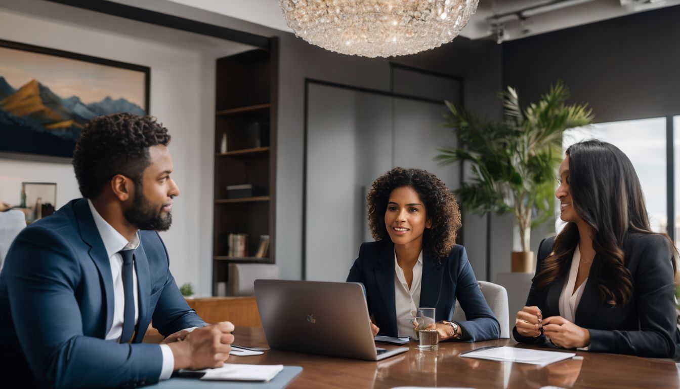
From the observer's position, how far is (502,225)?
6.84 m

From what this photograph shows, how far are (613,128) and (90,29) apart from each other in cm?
481

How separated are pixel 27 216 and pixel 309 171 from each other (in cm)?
232

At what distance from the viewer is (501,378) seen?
1.55m

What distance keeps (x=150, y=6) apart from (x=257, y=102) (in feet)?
5.41

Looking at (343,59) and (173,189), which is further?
(343,59)

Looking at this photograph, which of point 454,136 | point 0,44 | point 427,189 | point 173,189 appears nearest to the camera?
point 173,189

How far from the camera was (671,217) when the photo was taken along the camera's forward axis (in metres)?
5.73

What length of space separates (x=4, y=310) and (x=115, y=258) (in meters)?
0.27

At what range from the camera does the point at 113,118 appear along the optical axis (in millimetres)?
1620

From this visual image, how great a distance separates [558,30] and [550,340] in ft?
17.0

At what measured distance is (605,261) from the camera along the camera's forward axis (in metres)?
2.11

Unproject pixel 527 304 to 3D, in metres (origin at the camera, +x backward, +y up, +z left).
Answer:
(-2.33, -0.39, -0.66)

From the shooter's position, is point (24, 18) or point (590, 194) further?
point (24, 18)

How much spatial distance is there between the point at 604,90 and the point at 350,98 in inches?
94.1

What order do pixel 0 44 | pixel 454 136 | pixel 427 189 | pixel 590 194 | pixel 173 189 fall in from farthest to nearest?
pixel 454 136 → pixel 0 44 → pixel 427 189 → pixel 590 194 → pixel 173 189

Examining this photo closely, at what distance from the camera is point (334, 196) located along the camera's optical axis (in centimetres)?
591

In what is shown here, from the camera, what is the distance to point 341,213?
5930 millimetres

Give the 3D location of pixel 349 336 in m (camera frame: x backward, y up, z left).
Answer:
(-1.77, -0.38, -0.03)

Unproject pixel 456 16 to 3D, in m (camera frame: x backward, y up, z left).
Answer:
(-2.97, 0.80, -0.52)

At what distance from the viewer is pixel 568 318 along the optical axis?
2.22 metres

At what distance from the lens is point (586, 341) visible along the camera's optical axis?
1.95 metres

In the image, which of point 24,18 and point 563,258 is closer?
point 563,258
